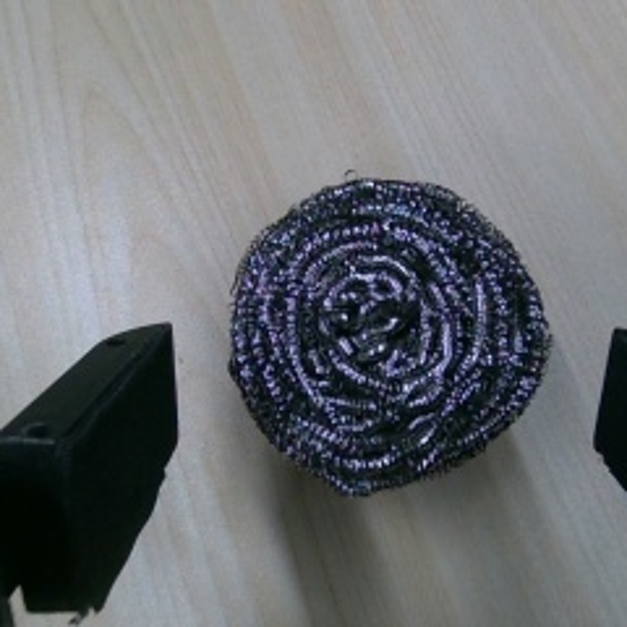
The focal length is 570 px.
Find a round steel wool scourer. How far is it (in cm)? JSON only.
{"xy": [390, 333], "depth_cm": 9.6}
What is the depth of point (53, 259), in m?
0.141
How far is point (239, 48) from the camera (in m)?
0.152
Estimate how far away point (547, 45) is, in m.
0.149
